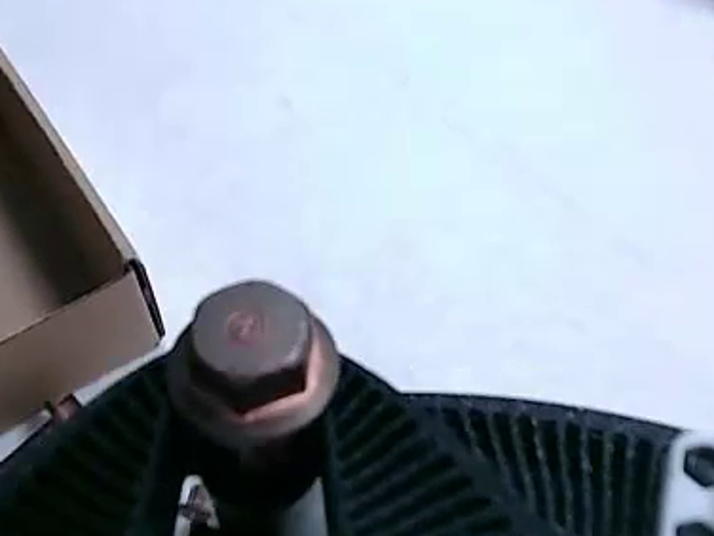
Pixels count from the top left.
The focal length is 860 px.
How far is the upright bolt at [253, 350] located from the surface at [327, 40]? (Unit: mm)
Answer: 310 mm
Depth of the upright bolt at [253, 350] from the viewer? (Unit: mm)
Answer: 113 mm
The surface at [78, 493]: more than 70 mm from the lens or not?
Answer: Yes
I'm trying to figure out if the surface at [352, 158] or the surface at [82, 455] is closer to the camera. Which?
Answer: The surface at [82, 455]
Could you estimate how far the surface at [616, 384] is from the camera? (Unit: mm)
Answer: 309 mm
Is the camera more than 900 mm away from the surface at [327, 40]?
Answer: No
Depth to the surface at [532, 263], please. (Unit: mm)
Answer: 335 mm
